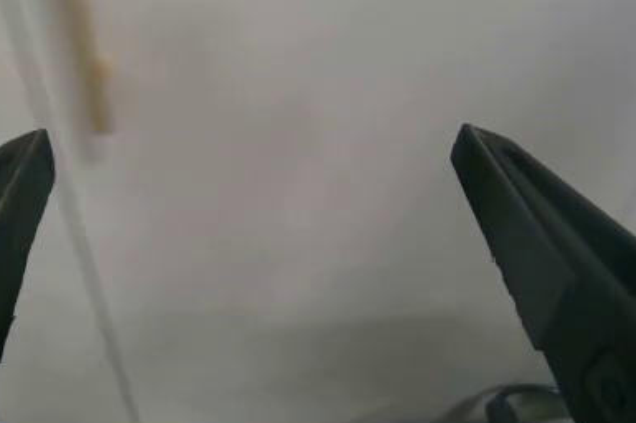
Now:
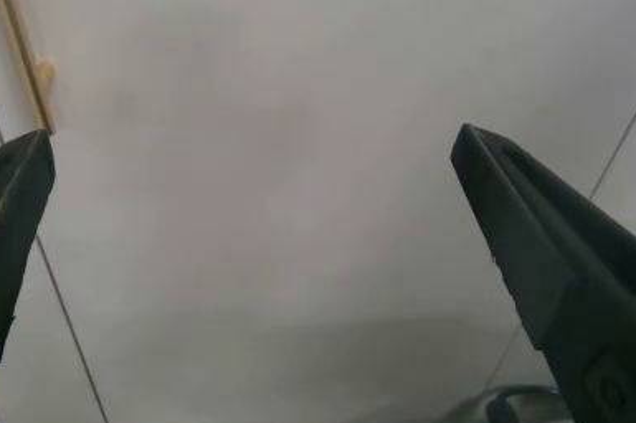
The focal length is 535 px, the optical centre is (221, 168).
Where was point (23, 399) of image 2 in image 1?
[47, 397]
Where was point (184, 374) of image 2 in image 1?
[210, 375]
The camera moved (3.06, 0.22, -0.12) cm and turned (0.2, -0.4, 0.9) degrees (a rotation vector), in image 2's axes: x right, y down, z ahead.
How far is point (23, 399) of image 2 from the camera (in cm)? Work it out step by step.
In image 1: (47, 397)
Lens distortion: small
Corrected for the turn = (47, 397) rotated by (-0.2, 0.4, -0.9) degrees = (54, 401)
Disparity in x = 54 - 23 = 31 px
Pixels from centre = 54 - 221 = -167 px
Depth = (focal length * move right - pixels from centre * move ahead) / disparity = (535 * 3.06 - (-167) * (-0.12)) / 31 = (1637.1 - 20.04) / 31 = 1617.06 / 31 = 52.2 cm
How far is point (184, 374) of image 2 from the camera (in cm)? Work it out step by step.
In image 1: (210, 375)
Lens distortion: small
Corrected for the turn = (210, 375) rotated by (-0.2, 0.4, -0.9) degrees = (217, 377)
Disparity in x = 217 - 184 = 33 px
Pixels from centre = 217 - 221 = -4 px
Depth = (focal length * move right - pixels from centre * move ahead) / disparity = (535 * 3.06 - (-4) * (-0.12)) / 33 = (1637.1 - 0.48) / 33 = 1636.62 / 33 = 49.6 cm
